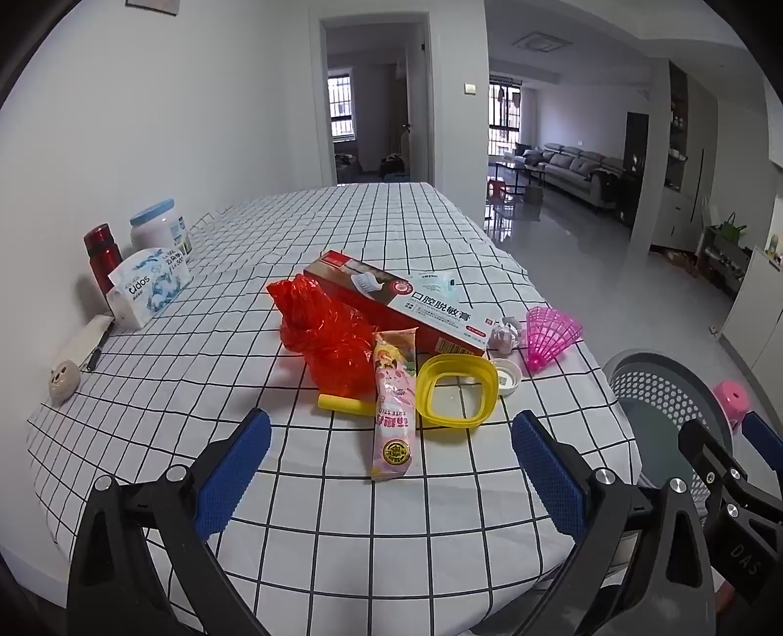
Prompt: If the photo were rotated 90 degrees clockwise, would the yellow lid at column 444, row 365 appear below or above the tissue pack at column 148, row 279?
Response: below

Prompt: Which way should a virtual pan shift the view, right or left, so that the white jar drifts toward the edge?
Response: right

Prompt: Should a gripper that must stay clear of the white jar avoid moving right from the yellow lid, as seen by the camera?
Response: no

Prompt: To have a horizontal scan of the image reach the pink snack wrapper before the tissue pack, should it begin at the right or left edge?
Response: right

